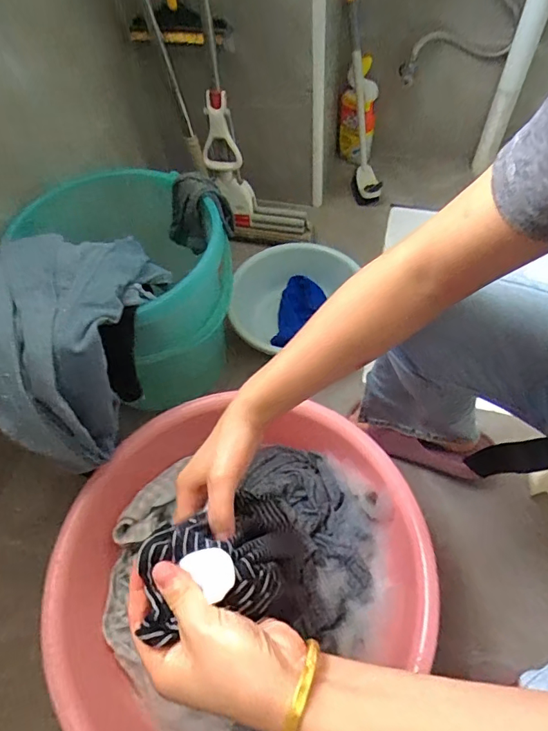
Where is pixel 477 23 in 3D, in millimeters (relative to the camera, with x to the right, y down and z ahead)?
(503, -845, 1103)

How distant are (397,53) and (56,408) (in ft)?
3.934

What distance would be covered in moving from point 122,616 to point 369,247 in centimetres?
101.3

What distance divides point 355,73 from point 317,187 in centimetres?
30.6

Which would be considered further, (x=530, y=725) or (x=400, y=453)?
(x=400, y=453)

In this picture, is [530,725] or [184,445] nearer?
[530,725]

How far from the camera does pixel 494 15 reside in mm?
1095

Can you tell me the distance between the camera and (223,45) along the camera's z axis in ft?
2.922

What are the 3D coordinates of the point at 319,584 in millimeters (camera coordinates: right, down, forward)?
(65, 315, 694)

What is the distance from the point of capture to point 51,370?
539mm

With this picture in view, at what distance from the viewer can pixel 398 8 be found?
109.2 cm

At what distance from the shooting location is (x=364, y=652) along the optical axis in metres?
0.631

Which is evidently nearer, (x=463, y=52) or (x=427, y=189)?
(x=463, y=52)

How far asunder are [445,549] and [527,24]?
1091 millimetres

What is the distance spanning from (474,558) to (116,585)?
55.7 cm

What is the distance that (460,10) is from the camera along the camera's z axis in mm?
1079

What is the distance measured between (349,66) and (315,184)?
1.093 feet

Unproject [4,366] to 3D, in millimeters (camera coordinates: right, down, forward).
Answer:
(-302, 1, 523)

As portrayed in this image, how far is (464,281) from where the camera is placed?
35.0cm

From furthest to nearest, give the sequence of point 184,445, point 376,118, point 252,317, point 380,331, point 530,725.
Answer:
point 376,118 > point 252,317 > point 184,445 > point 380,331 > point 530,725

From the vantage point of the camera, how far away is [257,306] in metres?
1.091

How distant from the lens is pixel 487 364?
483 millimetres

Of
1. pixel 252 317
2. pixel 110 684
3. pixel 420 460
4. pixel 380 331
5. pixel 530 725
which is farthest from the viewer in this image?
pixel 252 317
